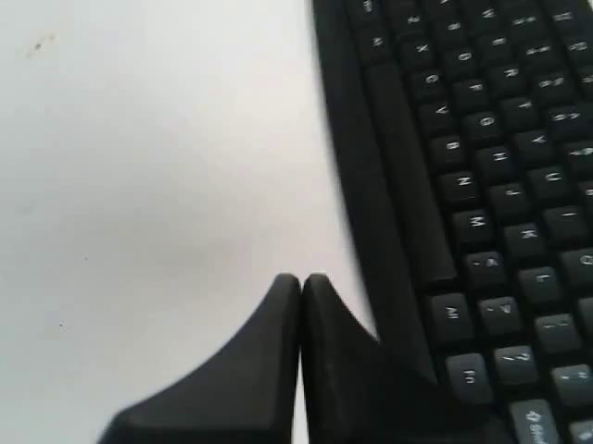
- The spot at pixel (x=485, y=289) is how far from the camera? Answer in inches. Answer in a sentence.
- The distance from the camera to the spot at pixel (x=485, y=289) is 7.6 in.
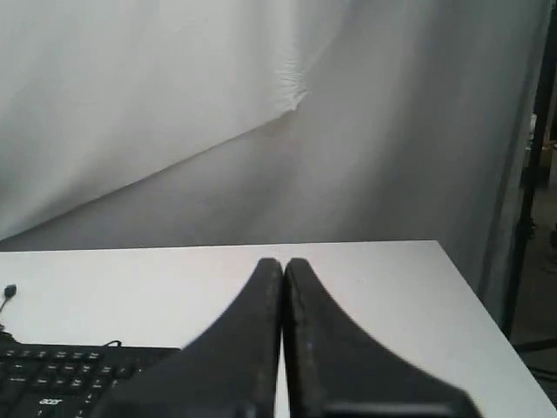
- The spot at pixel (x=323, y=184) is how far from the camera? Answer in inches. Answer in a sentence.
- The distance from the camera to the spot at pixel (x=323, y=184) is 37.0 in.
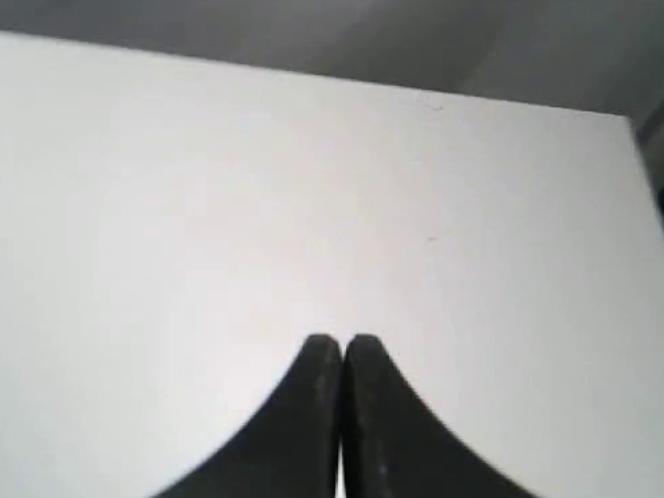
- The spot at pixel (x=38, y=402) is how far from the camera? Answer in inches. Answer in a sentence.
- The distance from the camera to the spot at pixel (x=38, y=402) is 11.9 in.
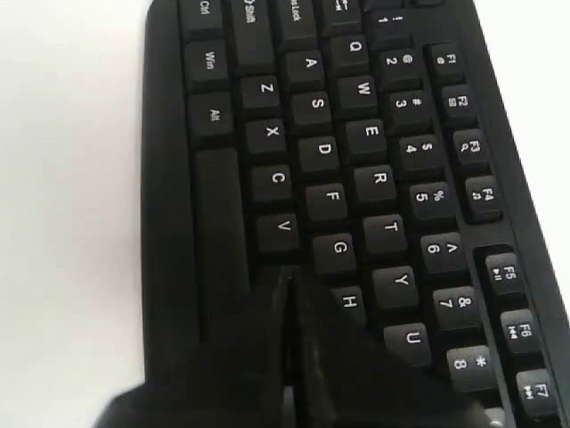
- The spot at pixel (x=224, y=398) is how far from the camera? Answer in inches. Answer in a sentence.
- The distance from the camera to the spot at pixel (x=224, y=398) is 2.2 in.
